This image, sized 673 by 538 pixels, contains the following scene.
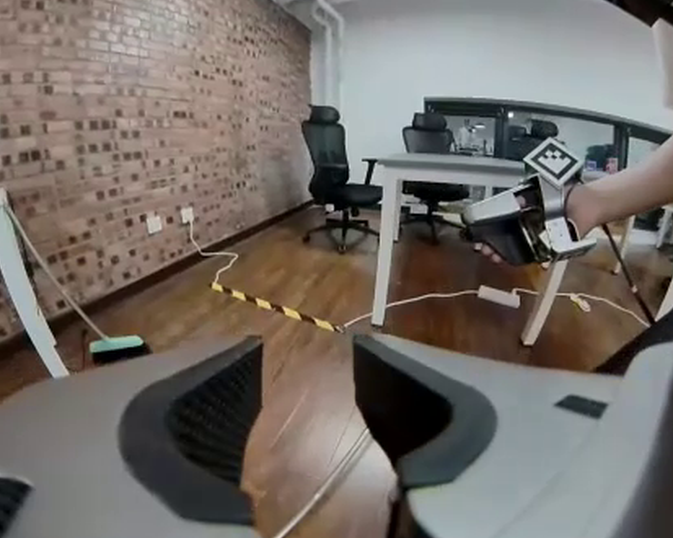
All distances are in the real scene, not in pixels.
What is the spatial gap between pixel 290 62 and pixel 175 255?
2.292 meters

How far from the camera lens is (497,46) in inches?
67.51

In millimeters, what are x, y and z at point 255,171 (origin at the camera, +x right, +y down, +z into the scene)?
(-716, -856, 1968)

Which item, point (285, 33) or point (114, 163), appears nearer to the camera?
point (114, 163)

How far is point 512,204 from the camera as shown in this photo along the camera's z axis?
24.6 centimetres

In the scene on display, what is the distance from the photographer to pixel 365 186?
1.982 meters

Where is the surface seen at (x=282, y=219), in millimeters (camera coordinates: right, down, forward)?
(-583, -538, 2588)

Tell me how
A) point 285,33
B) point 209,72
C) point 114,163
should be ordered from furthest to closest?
point 285,33 → point 209,72 → point 114,163

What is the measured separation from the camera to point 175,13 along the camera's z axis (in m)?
0.763

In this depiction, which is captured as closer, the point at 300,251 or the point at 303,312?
the point at 303,312

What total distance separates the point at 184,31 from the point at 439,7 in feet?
8.493

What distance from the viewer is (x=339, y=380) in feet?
2.945

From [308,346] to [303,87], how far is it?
2767 mm

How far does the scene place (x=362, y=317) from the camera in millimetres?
1228

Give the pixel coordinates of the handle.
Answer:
[325,481]

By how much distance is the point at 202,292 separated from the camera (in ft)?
4.283

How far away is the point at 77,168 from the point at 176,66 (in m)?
0.880

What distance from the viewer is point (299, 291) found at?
140.7cm
